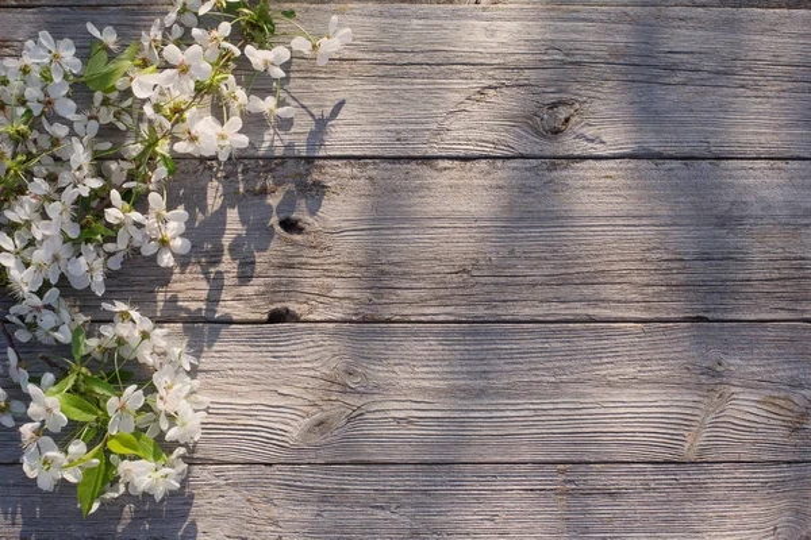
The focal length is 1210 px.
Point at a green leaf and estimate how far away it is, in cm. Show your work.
Position in the image: (92, 481)
Edges: (83, 513), (103, 450)
Size in the image = √((103 - 83)² + (513 - 450)²) = 66 px
Physical size ≈ 3.8 cm
Depth = focal length · physical size / size in the image = 1210 · 3.8 / 66 = 69.7 cm
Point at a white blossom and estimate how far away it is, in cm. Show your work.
Position in the image: (125, 411)
Edges: (112, 434), (135, 386)
Size in the image = √((135 - 112)² + (434 - 386)²) = 53 px
Physical size ≈ 2.9 cm
Depth = focal length · physical size / size in the image = 1210 · 2.9 / 53 = 66.2 cm
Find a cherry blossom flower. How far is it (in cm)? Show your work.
Position in the image: (45, 463)
Edges: (43, 438), (45, 490)
Size in the image = √((45 - 43)² + (490 - 438)²) = 52 px
Physical size ≈ 2.9 cm
Depth = focal length · physical size / size in the image = 1210 · 2.9 / 52 = 67.5 cm
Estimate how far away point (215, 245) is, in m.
0.725
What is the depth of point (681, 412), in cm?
72.8
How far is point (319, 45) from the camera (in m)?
0.707
